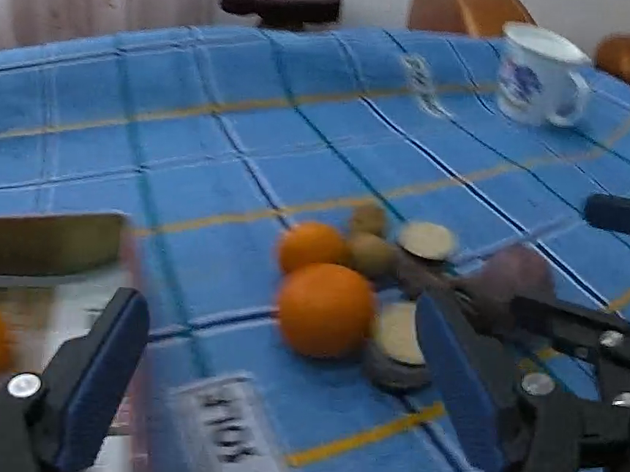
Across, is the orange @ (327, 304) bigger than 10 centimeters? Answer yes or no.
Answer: No
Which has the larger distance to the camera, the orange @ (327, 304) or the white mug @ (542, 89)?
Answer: The more distant is the white mug.
